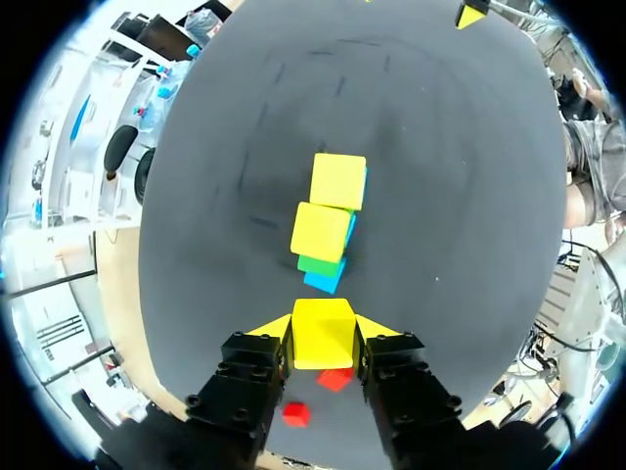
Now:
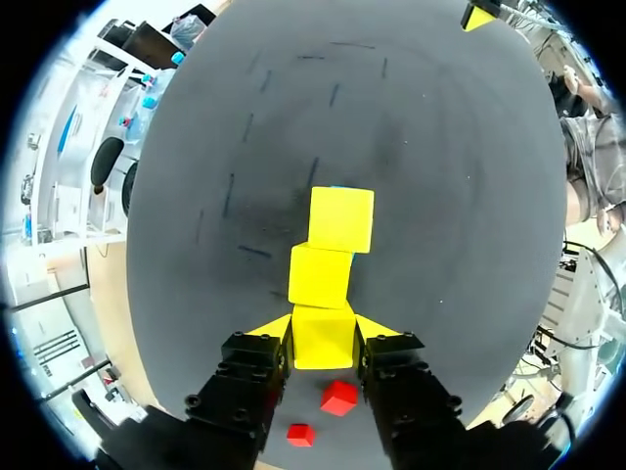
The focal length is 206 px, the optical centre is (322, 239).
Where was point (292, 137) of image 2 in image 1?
[302, 123]
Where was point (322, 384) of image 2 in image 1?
hidden
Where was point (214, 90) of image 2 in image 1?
[231, 80]
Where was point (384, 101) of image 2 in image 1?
[386, 93]
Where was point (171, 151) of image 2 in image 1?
[188, 134]
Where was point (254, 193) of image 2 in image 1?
[266, 172]
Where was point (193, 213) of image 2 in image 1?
[207, 190]
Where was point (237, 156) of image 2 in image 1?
[251, 139]
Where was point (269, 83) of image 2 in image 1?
[282, 75]
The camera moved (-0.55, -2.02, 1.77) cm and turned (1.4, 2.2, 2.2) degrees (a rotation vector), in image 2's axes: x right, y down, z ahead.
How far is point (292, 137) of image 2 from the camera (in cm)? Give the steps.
Match in image 1: (302, 123)
Lens distortion: too large to triangulate
Estimated depth ≈ 18.5 cm
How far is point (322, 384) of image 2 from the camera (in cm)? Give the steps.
Match in image 1: hidden, so can't triangulate
Estimated depth ≈ 20.2 cm
